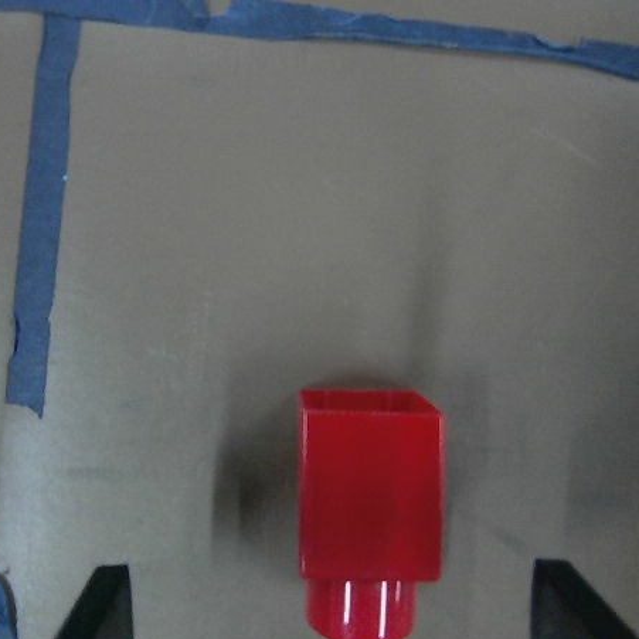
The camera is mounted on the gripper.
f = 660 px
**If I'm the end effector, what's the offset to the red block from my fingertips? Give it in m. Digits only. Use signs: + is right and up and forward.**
[0.008, 0.022, -0.017]

